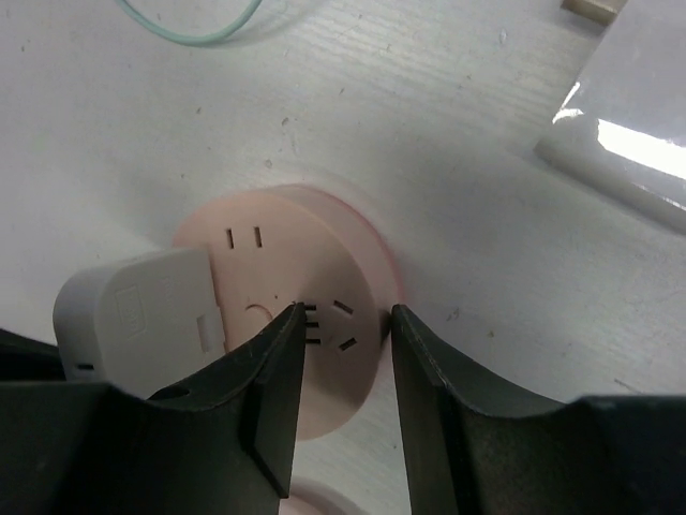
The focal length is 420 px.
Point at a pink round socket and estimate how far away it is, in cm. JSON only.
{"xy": [284, 246], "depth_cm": 15.0}
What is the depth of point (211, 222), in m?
0.160
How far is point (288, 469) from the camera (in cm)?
11.0
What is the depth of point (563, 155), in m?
0.113
